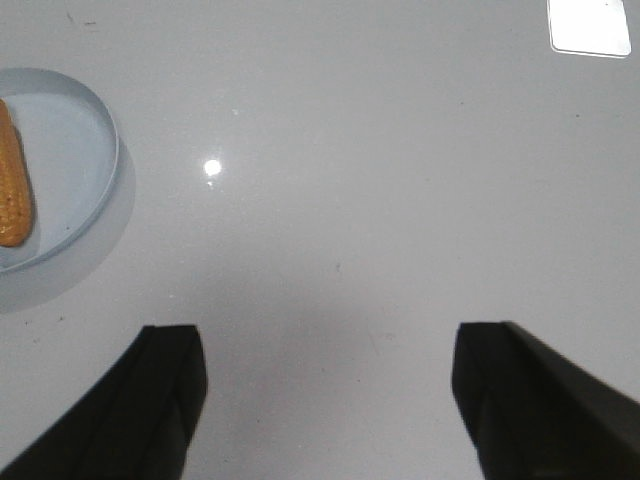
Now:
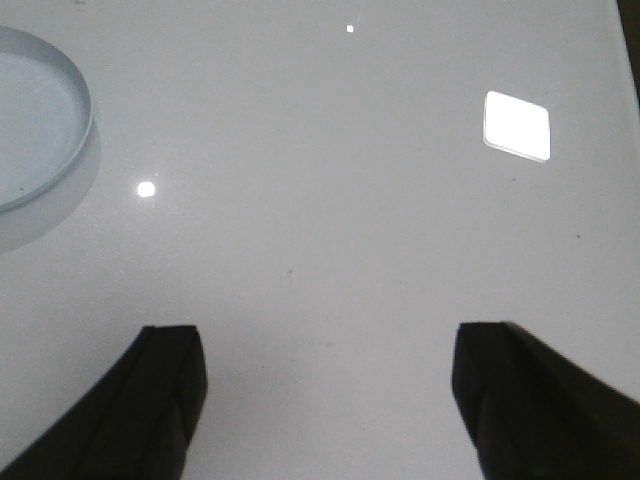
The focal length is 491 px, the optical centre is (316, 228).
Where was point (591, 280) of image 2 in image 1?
out of view
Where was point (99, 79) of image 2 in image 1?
[119, 100]
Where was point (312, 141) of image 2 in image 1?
[341, 118]
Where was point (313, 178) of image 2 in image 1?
[347, 159]
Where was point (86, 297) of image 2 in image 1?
[144, 324]
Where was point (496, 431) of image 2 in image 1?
on the gripper
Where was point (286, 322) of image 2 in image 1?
[340, 318]
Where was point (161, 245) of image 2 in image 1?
[206, 260]
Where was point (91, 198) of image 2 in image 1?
[133, 224]
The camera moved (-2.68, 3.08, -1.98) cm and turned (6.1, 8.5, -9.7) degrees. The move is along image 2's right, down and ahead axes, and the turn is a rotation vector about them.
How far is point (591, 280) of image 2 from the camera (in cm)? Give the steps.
Same point in image 1: out of view, so can't triangulate
Depth ≈ 44.8 cm
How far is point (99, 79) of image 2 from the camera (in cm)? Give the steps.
Same point in image 1: (119, 100)
Lens distortion: small
Corrected for the turn = (119, 100) rotated by (-6.1, -8.5, 9.7) degrees = (57, 109)
Disparity in x = 57 − 99 = -42 px
Pixels from centre = 57 − 316 = -259 px
Depth = (focal length × move right − pixels from centre × move ahead) ÷ disparity = (491 × (-2.68) − (-259) × (-1.98)) ÷ (-42) = (-1315.88 − 512.82) ÷ (-42) = -1828.7 ÷ (-42) = 43.5 cm
